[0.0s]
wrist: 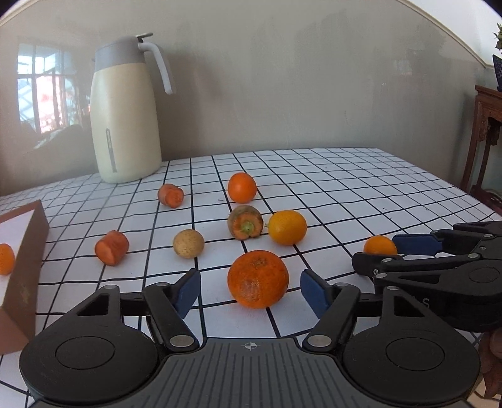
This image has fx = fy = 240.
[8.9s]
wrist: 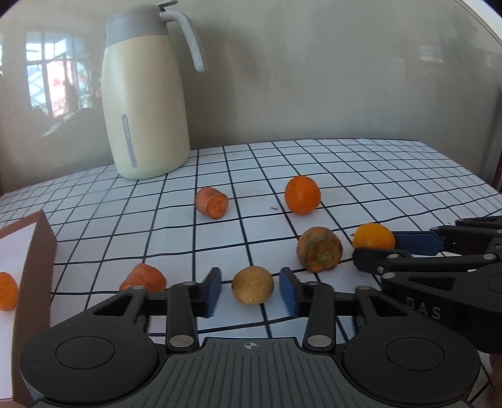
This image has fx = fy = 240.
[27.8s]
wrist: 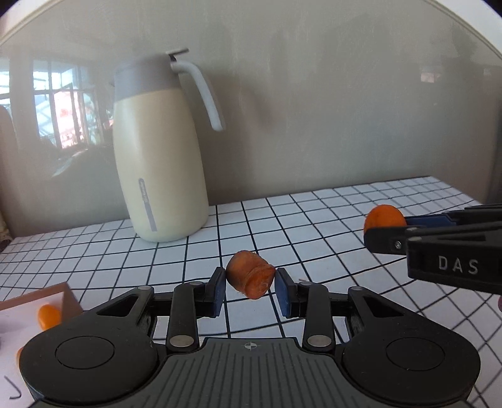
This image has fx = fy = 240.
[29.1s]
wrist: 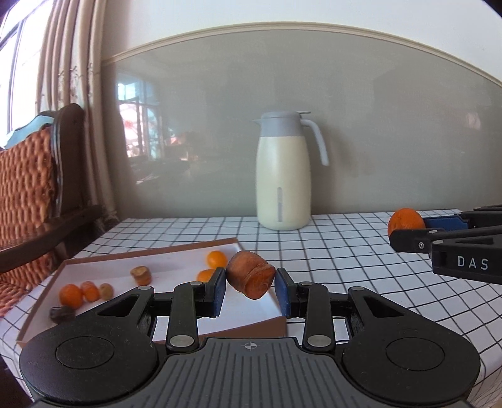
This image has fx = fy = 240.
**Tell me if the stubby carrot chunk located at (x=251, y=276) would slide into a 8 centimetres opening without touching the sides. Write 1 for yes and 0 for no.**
1

